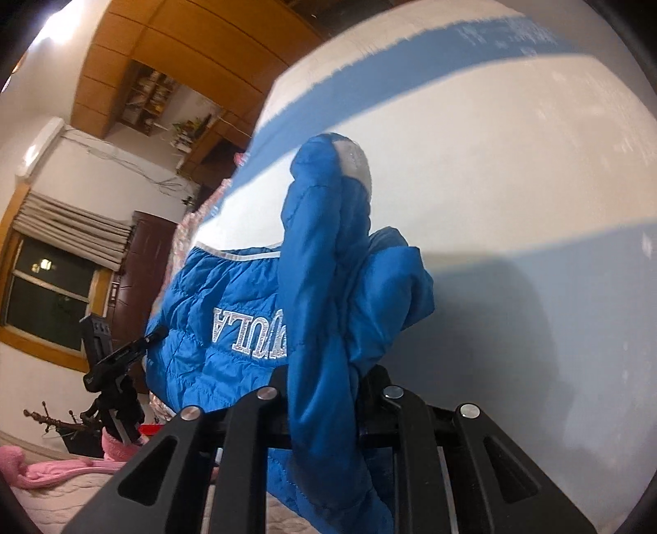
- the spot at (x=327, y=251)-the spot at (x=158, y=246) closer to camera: spot at (x=327, y=251)
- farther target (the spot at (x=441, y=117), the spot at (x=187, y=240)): spot at (x=187, y=240)
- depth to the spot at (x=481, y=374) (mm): 185
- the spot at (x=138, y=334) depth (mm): 1875
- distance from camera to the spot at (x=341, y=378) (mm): 78
